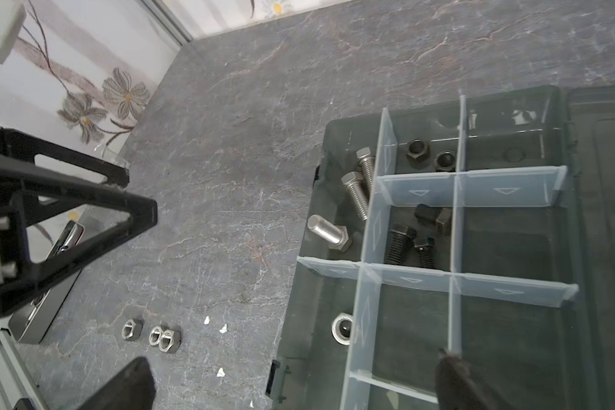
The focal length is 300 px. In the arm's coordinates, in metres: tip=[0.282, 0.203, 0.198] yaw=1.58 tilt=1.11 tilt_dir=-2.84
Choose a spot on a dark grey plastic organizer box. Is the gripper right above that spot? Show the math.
Dark grey plastic organizer box: pixel (501, 306)
Spot straight below the gripper: (410, 399)
Error right in the picture ≈ 0.077 m
Error up in the picture ≈ 0.054 m
Picture right, in the arm's axes = (cos(yaw), sin(yaw)) = (cos(1.58), sin(1.58)) = (-0.009, 1.000)
Picture up, in the arm's axes = (-sin(yaw), cos(yaw)) = (-1.000, -0.009)
Move = error right × picture right + error up × picture up = 0.077 × (-0.009, 1.000) + 0.054 × (-1.000, -0.009) = (-0.055, 0.077) m
New position = tip + move = (0.282, 0.203) + (-0.055, 0.077) = (0.227, 0.280) m
Length of the move = √((-0.055)² + 0.077²) = 0.095 m
Lined up (within 0.02 m)? 0.095 ≥ 0.02, so no
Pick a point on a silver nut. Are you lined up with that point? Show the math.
Silver nut: pixel (170, 340)
Spot straight below the gripper: (410, 399)
Error right in the picture ≈ -0.262 m
Error up in the picture ≈ 0.056 m
Picture right, in the arm's axes = (cos(yaw), sin(yaw)) = (cos(1.58), sin(1.58)) = (-0.009, 1.000)
Picture up, in the arm's axes = (-sin(yaw), cos(yaw)) = (-1.000, -0.009)
Move = error right × picture right + error up × picture up = -0.262 × (-0.009, 1.000) + 0.056 × (-1.000, -0.009) = (-0.054, -0.263) m
New position = tip + move = (0.282, 0.203) + (-0.054, -0.263) = (0.228, -0.060) m
Length of the move = √((-0.054)² + (-0.263)²) = 0.268 m
Lined up (within 0.02 m)? 0.268 ≥ 0.02, so no
